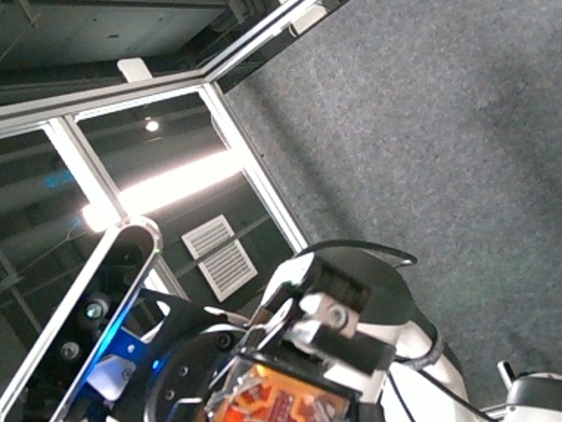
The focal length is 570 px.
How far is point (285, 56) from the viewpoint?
1.53 meters

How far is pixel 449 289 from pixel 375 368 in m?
1.34

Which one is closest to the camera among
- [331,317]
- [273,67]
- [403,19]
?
[331,317]

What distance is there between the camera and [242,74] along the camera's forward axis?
5.334ft

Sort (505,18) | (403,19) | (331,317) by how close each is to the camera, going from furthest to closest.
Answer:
(403,19), (505,18), (331,317)

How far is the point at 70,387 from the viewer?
0.28 m

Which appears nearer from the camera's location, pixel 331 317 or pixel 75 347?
pixel 331 317

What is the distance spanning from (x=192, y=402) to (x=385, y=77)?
1.35m

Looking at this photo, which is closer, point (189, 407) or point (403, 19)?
point (189, 407)

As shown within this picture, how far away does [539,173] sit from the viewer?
4.326 feet

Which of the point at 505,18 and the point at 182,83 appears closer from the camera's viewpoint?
the point at 505,18

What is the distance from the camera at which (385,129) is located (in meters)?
1.47

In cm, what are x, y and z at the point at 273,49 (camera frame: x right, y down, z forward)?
(-1.8, -44.1, 157.8)

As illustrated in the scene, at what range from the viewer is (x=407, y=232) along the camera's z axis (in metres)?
1.53

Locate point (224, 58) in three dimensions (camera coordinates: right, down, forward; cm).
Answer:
(-13.9, -38.4, 146.3)

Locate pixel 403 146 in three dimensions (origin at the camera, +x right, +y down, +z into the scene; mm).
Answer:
(316, -165, 1458)

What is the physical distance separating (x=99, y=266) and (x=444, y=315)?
4.591ft

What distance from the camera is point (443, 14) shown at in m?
1.31

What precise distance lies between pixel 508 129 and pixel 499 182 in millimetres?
133

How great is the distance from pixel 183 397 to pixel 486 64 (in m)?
1.23

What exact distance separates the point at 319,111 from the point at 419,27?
342 mm

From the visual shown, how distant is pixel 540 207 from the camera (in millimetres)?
1342

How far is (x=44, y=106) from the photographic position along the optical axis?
3.452 ft
